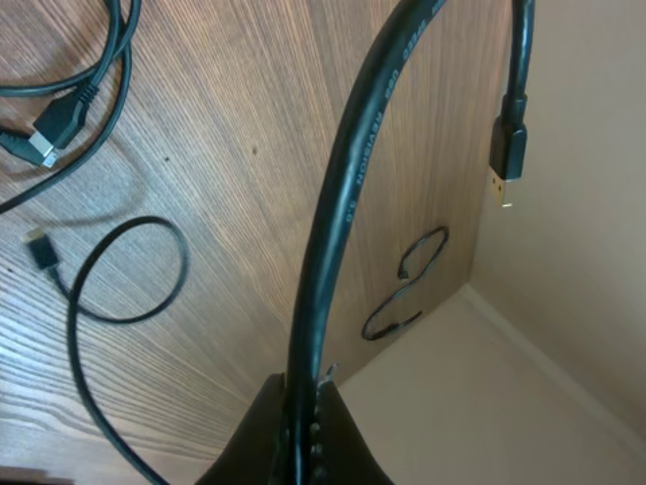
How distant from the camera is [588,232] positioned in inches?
23.31

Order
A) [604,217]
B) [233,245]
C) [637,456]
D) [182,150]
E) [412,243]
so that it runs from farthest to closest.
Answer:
[637,456]
[412,243]
[604,217]
[233,245]
[182,150]

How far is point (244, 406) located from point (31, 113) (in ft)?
1.868

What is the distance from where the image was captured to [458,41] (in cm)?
44.5

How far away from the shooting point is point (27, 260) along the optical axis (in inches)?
12.15

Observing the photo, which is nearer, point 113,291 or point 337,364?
point 113,291

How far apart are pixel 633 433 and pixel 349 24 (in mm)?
872

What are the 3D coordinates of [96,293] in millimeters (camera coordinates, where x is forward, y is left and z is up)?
(368, 196, -44)

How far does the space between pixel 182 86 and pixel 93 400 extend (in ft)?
1.166

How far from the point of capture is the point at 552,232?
2.150ft

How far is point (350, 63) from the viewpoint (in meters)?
0.379

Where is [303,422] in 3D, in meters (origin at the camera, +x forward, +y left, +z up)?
(0.081, 0.004, -0.033)

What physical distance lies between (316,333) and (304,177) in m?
0.363

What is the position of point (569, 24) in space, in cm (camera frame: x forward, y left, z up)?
(43.0, -23.9, 21.0)

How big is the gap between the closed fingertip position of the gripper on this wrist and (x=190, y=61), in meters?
0.263

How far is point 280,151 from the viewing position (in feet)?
1.291

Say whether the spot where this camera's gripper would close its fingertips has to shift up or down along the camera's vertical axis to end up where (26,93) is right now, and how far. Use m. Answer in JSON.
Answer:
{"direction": "up", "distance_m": 0.119}

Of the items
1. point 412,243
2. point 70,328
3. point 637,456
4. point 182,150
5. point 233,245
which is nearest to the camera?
point 182,150

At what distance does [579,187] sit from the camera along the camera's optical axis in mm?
555

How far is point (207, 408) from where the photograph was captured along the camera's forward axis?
2.079ft

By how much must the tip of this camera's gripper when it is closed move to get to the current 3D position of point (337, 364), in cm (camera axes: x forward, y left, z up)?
(73.7, -3.2, -19.8)

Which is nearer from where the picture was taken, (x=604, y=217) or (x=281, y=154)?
(x=281, y=154)

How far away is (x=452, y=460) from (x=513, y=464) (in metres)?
0.108

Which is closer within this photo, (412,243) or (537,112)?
(537,112)

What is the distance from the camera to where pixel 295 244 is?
1.640ft

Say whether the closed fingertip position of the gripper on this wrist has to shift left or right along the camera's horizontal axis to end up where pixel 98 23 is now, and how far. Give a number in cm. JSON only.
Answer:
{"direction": "left", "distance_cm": 12.3}

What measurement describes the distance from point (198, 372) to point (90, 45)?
0.416 m
